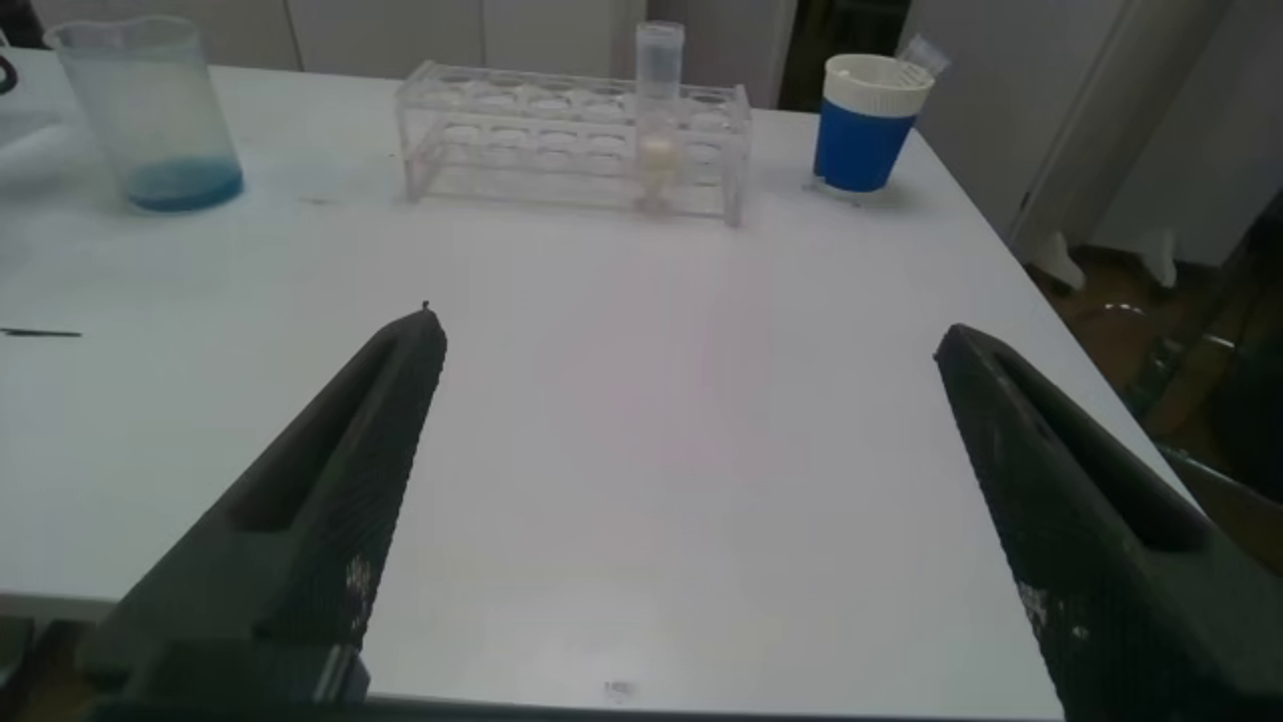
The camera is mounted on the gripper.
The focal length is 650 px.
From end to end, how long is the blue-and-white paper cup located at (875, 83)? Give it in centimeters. Looks like 10.0 cm.
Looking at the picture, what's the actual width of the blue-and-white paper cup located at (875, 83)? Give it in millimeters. 65 mm wide.
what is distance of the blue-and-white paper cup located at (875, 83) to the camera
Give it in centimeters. Maybe 49.1 cm.
